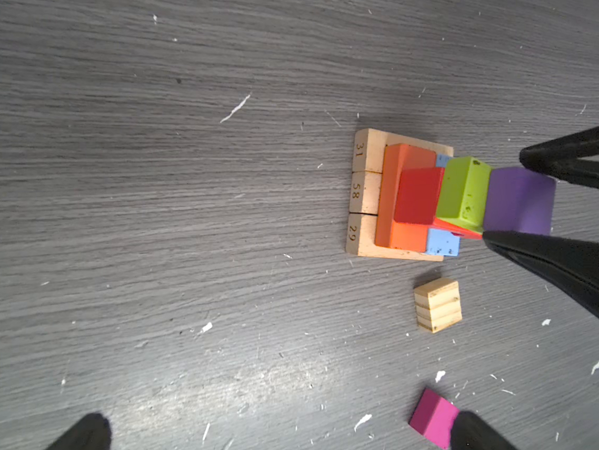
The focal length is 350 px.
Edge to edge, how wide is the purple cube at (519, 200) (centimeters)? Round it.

3 cm

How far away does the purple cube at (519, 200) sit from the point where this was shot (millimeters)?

168 mm

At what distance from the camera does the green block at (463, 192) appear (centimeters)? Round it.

17 cm

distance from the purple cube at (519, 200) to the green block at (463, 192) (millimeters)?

25 mm

